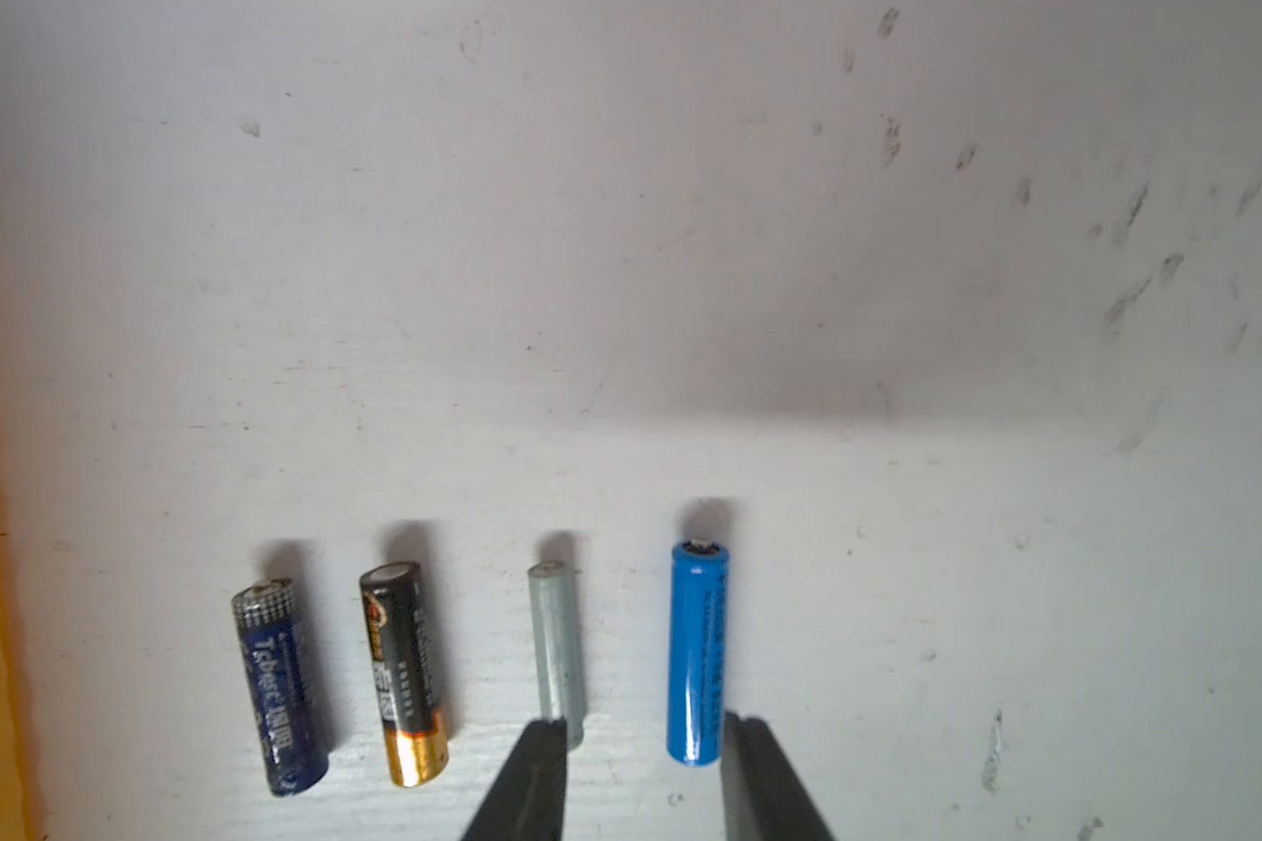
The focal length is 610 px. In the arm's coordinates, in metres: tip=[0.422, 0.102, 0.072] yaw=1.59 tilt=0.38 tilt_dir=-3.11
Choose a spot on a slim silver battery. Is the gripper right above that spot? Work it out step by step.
Slim silver battery: pixel (549, 579)
Spot straight below the gripper: (639, 596)
Gap right in the picture ≈ -0.022 m
Gap up in the picture ≈ 0.007 m
Picture right, in the arm's axes = (cos(yaw), sin(yaw)) = (cos(1.59), sin(1.59)) = (-0.019, 1.000)
Picture up, in the arm's axes = (-sin(yaw), cos(yaw)) = (-1.000, -0.019)
Move = gap right × picture right + gap up × picture up = -0.022 × (-0.019, 1.000) + 0.007 × (-1.000, -0.019) = (-0.007, -0.022) m
New position = tip + move = (0.422, 0.102) + (-0.007, -0.022) = (0.415, 0.080) m
Length of the move = √((-0.007)² + (-0.022)²) = 0.023 m
Lined up (within 0.02 m)? 0.023 ≥ 0.02, so no
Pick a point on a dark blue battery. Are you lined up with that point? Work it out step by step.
Dark blue battery: pixel (265, 609)
Spot straight below the gripper: (639, 596)
Gap right in the picture ≈ -0.088 m
Gap up in the picture ≈ 0.001 m
Picture right, in the arm's axes = (cos(yaw), sin(yaw)) = (cos(1.59), sin(1.59)) = (-0.019, 1.000)
Picture up, in the arm's axes = (-sin(yaw), cos(yaw)) = (-1.000, -0.019)
Move = gap right × picture right + gap up × picture up = -0.088 × (-0.019, 1.000) + 0.001 × (-1.000, -0.019) = (0.001, -0.088) m
New position = tip + move = (0.422, 0.102) + (0.001, -0.088) = (0.423, 0.014) m
Length of the move = √(0.001² + (-0.088)²) = 0.088 m
Lined up (within 0.02 m)? 0.088 ≥ 0.02, so no
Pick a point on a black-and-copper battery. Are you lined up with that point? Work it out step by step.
Black-and-copper battery: pixel (415, 741)
Spot straight below the gripper: (639, 596)
Gap right in the picture ≈ -0.054 m
Gap up in the picture ≈ -0.030 m
Picture right, in the arm's axes = (cos(yaw), sin(yaw)) = (cos(1.59), sin(1.59)) = (-0.019, 1.000)
Picture up, in the arm's axes = (-sin(yaw), cos(yaw)) = (-1.000, -0.019)
Move = gap right × picture right + gap up × picture up = -0.054 × (-0.019, 1.000) + (-0.030) × (-1.000, -0.019) = (0.031, -0.053) m
New position = tip + move = (0.422, 0.102) + (0.031, -0.053) = (0.453, 0.049) m
Length of the move = √(0.031² + (-0.053)²) = 0.061 m
Lined up (within 0.02 m)? 0.061 ≥ 0.02, so no
